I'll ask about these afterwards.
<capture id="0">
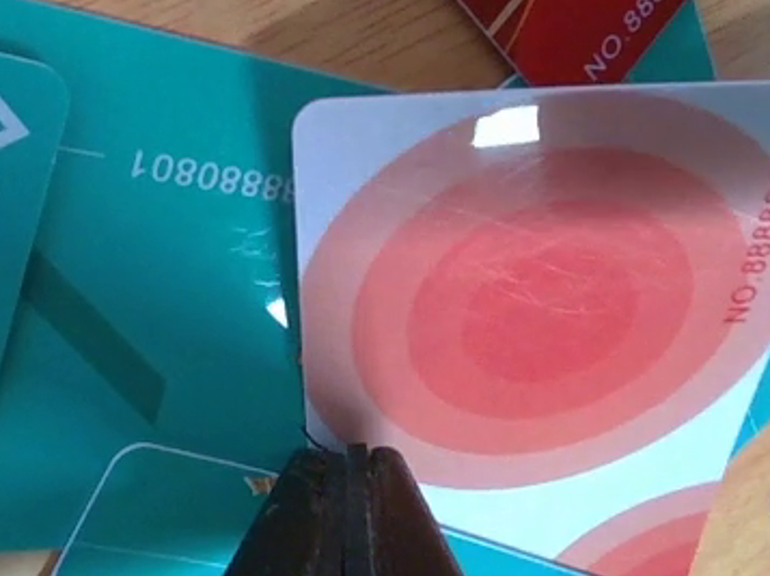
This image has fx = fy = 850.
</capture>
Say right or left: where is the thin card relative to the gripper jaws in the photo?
right
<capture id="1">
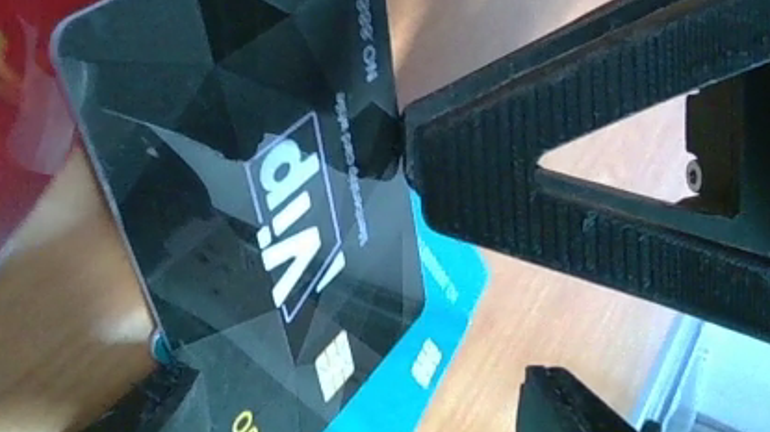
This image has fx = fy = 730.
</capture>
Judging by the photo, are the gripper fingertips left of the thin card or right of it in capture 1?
right
